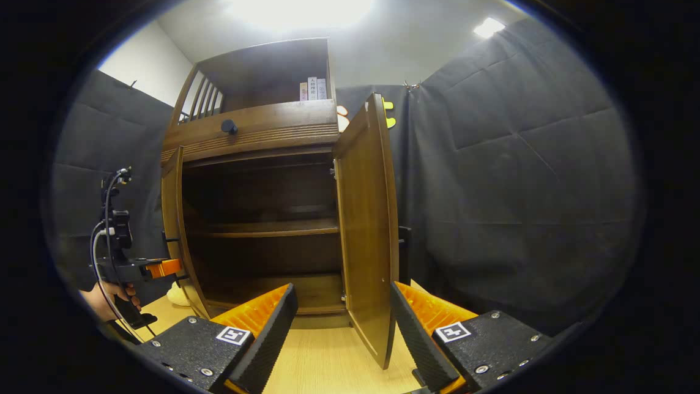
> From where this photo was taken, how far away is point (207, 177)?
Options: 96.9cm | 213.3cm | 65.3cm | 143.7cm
65.3cm
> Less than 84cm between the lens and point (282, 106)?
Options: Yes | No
Yes
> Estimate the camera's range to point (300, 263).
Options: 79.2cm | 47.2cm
79.2cm
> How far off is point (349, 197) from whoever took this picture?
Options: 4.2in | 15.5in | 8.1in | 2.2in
15.5in
